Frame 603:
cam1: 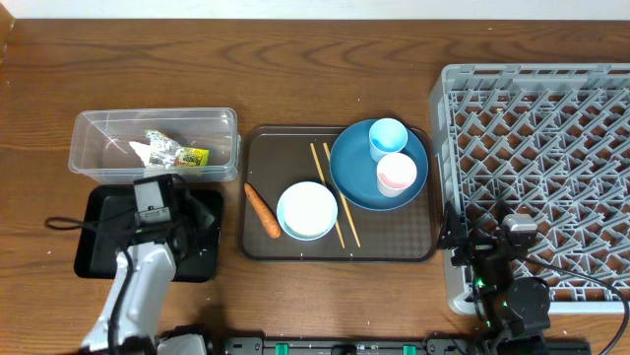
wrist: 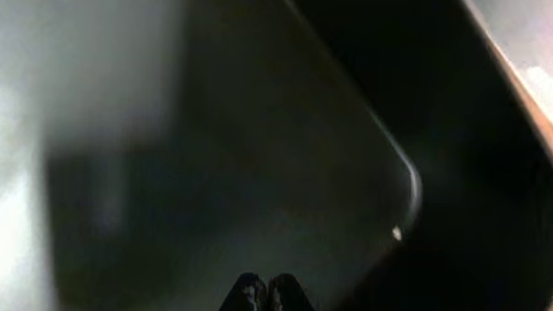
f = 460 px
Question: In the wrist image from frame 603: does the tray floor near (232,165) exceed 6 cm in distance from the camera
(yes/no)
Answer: Yes.

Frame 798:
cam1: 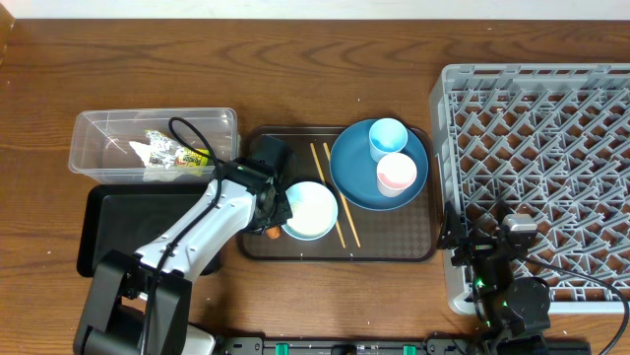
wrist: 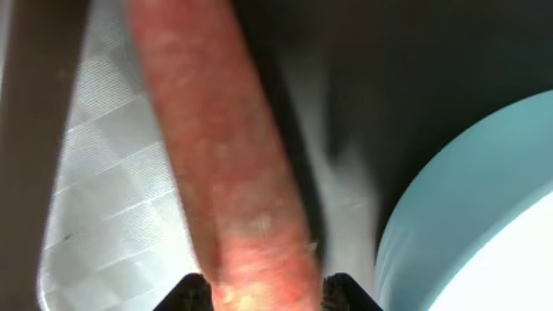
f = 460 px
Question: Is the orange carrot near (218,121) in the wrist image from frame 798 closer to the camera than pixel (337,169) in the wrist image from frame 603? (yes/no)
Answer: Yes.

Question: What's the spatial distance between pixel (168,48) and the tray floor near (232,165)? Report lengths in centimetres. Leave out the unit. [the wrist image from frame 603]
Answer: 3.2

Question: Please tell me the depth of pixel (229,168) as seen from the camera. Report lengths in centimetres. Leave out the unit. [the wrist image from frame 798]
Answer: 8.9

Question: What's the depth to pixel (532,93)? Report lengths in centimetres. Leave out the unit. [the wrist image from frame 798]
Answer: 11.3

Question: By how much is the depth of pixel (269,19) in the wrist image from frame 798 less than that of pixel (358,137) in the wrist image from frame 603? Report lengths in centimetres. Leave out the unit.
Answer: 2.1

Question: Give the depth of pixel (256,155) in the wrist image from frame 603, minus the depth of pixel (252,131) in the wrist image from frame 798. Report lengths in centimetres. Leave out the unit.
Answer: 2.5

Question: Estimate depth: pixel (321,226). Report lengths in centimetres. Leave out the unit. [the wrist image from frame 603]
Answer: 12.6

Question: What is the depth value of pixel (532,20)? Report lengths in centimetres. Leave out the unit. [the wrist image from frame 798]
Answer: 10.6

